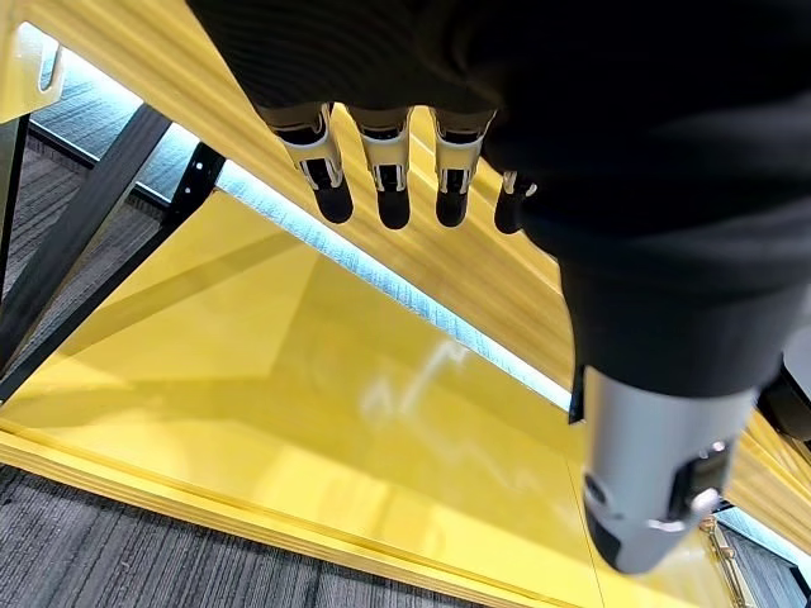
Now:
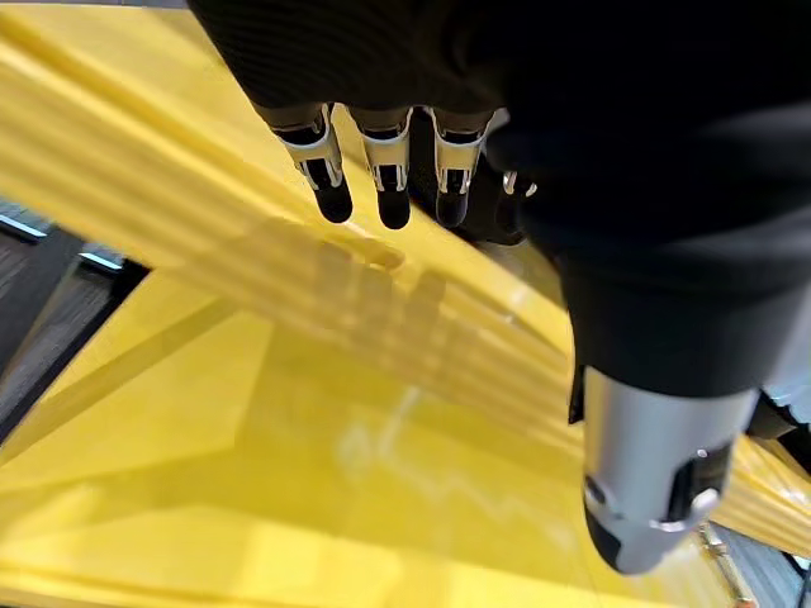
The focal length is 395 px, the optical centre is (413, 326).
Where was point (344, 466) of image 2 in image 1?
[368, 411]
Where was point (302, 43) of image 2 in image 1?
on the gripper
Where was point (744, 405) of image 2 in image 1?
on the gripper
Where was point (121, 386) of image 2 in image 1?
[170, 306]
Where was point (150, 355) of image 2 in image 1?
[198, 281]
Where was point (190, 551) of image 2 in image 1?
[224, 461]
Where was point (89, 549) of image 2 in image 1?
[135, 444]
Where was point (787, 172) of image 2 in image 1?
on the gripper
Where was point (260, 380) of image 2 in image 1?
[296, 320]
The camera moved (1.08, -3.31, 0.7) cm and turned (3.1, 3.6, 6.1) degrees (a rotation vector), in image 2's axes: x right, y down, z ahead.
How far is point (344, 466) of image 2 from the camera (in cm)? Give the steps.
Match in image 1: (368, 411)
Lens distortion: small
With the camera's turn undone = (368, 411) rotated by (-3.1, -3.6, -6.1) degrees = (353, 440)
Disparity in y = 440 - 466 = -26 px
Pixels from centre = 440 - 326 = 114 px
Depth = (focal length * move down - pixels from centre * move ahead) / disparity = (395 * (-3.31) - 114 * 0.7) / (-26) = (-1307.45 - 79.8) / (-26) = -1387.25 / (-26) = 53.4 cm
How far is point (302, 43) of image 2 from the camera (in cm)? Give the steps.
Match in image 1: it moves with the camera, so can't triangulate
Estimated depth: about 6.9 cm
